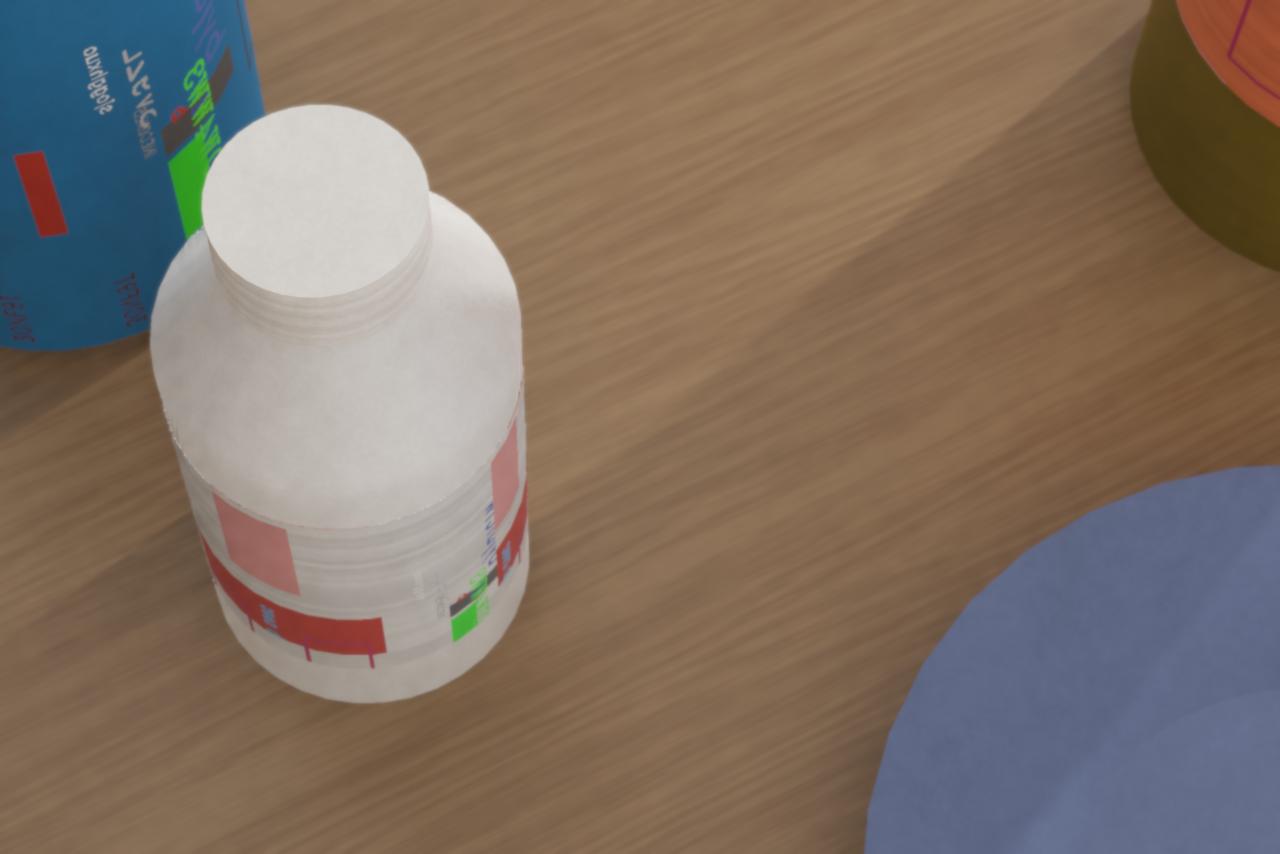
Prompt: What distance separates the bottle near (347, 409) from the camera?
Response: ~37.5 cm

Prompt: For the spot at pixel (1138, 5) and the spot at pixel (399, 346), how much farther from the camera is the first?
Response: ~14.6 cm

Prompt: Which has the larger distance to the camera, the spot at pixel (356, 133) or the spot at pixel (64, 475)?
Response: the spot at pixel (64, 475)

Prompt: From the viewpoint of this shot, is the spot at pixel (472, 603) under 85 cm away? True or false?
Response: true

Prompt: I want to know how far the spot at pixel (599, 596) is from the camera.
Response: ~46.2 cm

Prompt: For the log: distance between the bottle near (347, 409) and the spot at pixel (399, 346)?
Response: ~1.1 cm

Prompt: Can you tell how far the spot at pixel (1233, 478) is from the camera?
Response: ~45.2 cm

